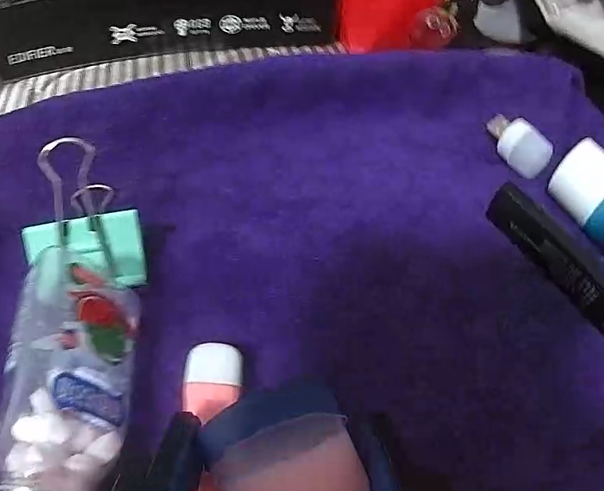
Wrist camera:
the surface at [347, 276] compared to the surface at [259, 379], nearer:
The surface at [259, 379]
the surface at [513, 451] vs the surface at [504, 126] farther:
The surface at [504, 126]
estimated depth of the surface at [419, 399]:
15 cm
